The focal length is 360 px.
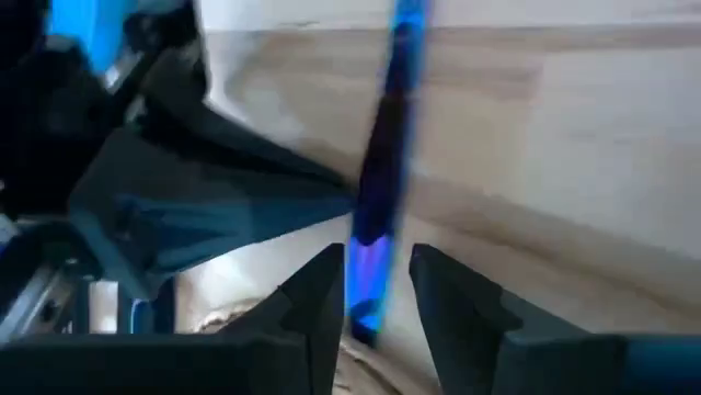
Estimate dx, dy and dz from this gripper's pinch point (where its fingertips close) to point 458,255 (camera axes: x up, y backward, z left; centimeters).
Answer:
(0.2, 0.9, -2.0)

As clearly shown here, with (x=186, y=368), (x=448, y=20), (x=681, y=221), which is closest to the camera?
(x=186, y=368)

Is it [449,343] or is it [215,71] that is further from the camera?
[215,71]

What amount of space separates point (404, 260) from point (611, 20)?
79mm

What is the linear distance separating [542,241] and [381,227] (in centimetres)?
5.0

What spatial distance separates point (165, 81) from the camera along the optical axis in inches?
4.83

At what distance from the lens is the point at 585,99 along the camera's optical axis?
77 millimetres

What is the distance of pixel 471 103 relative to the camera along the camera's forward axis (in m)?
0.094

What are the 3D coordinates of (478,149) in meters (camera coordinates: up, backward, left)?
(0.013, -0.094, -0.034)

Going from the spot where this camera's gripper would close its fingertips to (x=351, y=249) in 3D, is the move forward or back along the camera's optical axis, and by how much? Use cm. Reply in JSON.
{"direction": "forward", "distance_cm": 2.1}

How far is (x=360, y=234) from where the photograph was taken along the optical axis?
0.126 meters

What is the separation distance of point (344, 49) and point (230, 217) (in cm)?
7.0

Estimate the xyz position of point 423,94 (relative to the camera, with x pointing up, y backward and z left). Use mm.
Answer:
(30, -105, -22)

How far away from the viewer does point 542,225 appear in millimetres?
84

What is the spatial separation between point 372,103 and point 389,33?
0.022 meters

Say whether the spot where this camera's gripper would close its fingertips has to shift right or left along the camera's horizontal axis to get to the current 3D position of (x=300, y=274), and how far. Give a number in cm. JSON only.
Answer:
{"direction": "left", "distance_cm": 2.1}

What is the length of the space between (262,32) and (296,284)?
0.424 feet

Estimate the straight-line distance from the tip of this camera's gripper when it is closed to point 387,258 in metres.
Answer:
0.010

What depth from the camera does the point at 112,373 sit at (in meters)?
0.034

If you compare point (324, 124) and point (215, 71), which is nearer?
point (324, 124)

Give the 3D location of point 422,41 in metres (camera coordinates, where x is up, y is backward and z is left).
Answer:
(0.046, -0.104, -0.022)

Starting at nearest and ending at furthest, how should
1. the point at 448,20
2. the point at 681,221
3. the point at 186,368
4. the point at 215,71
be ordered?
the point at 186,368 < the point at 681,221 < the point at 448,20 < the point at 215,71

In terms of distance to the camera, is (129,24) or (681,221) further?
(129,24)

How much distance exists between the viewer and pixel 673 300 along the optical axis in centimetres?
6.9

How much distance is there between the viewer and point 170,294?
0.260 metres

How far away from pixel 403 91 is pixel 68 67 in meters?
0.100

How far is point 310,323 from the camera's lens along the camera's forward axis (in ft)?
0.199
